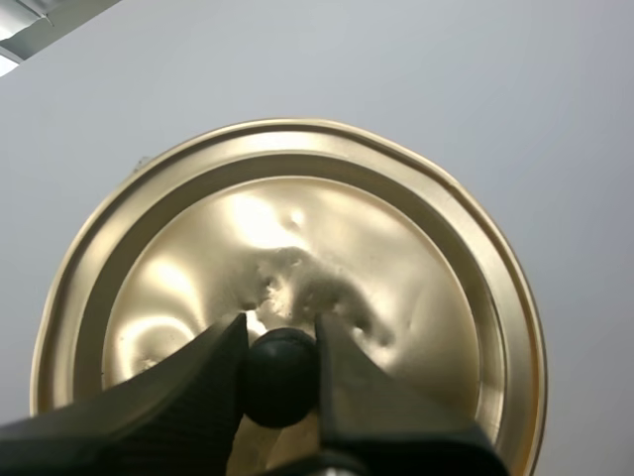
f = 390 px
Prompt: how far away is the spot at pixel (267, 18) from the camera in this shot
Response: approx. 0.332 m

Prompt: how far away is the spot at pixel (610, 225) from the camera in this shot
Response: approx. 0.273 m

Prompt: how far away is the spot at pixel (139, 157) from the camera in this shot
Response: approx. 0.308 m

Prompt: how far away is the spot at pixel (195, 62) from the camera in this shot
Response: approx. 0.326 m

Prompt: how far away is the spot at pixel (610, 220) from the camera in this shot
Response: approx. 0.273 m

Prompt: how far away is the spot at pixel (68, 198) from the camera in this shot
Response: approx. 0.303 m

